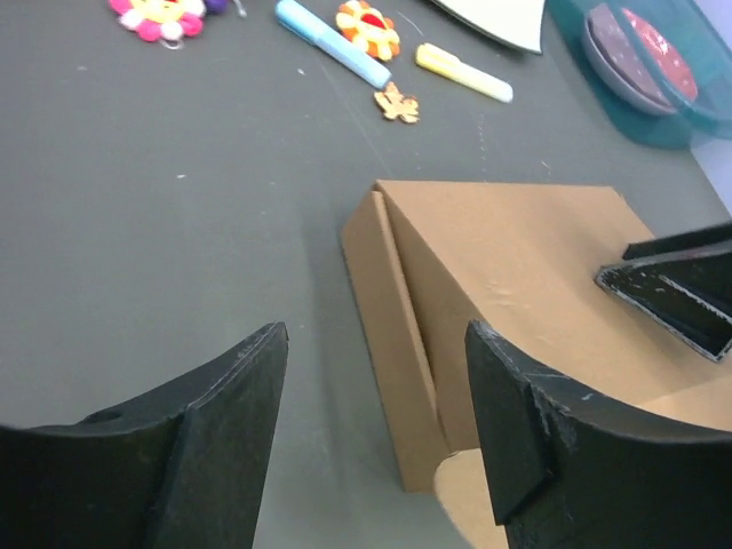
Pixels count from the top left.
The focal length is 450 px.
Question: The yellow highlighter at pixel (436, 60), left or right of the fingertips, and how much? Measure in cm. Format: JSON Use signs: + is right.
Answer: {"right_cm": 6.2}

Question: How far do the fingertips need to slide left or right to match up with the box at pixel (443, 256)? Measure in cm. Format: JSON Use signs: + is right.
Answer: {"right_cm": 3.7}

Question: Measured only along the gripper's pointing direction, how far away from the fingertips is the yellow highlighter at pixel (436, 60)? Measure in cm. Format: JSON
Answer: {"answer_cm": 38.8}

Question: What distance is the box at pixel (443, 256) from the camera at? Measure in cm. Format: JSON
Answer: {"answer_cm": 24.1}

